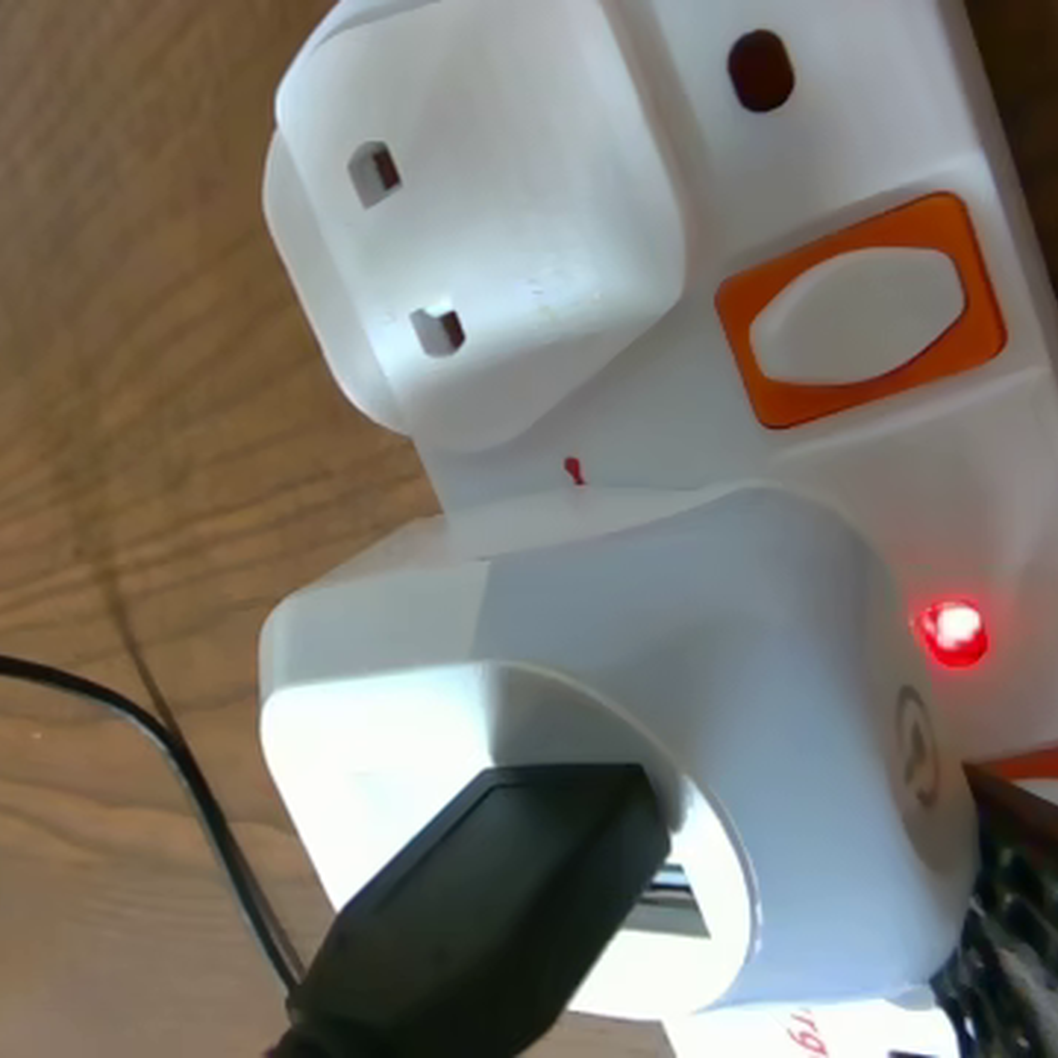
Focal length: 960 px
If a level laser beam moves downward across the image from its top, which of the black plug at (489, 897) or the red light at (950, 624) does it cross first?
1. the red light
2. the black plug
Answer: 1.
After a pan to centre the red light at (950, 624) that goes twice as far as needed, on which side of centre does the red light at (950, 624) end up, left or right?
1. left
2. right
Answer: 1.
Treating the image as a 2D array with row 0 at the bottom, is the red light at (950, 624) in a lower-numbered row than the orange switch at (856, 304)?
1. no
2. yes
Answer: 2.
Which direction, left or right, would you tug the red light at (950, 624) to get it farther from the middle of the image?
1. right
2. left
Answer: 1.
